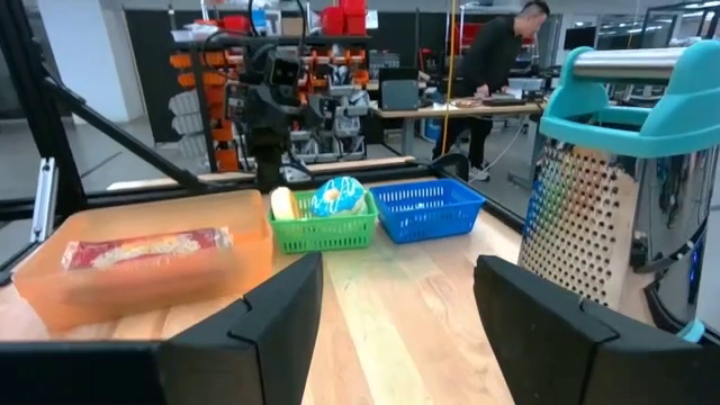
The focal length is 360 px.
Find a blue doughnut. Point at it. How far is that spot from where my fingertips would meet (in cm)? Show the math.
Where the fingertips would meet: pixel (396, 265), depth ≈ 10.9 cm
Blue doughnut: pixel (339, 198), depth ≈ 51.3 cm
Ahead = object depth − fingertip depth = 51.3 − 10.9 = 40.4 cm
Right of the fingertips ≈ -4.2 cm
Down from the fingertips ≈ -2.6 cm
Distance = √(ahead² + right² + down²) = √(40.4² + (-4.2)² + (-2.6)²) = 40.7 cm
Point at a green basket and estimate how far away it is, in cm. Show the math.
Location: (343, 232)
Edges: (272, 224), (376, 216)
Span in pixels = √((376 − 272)² + (224 − 216)²) = 104 px
Physical span ≈ 14.1 cm
Distance = focal length × physical span / span in pixels = 360 × 14.1 / 104 = 48.8 cm
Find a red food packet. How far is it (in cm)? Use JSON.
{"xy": [88, 254], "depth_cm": 42.6}
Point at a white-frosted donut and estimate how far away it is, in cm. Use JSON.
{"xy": [284, 203], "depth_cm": 51.1}
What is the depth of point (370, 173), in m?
0.793
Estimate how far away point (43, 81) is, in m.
0.579
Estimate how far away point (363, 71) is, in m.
2.275
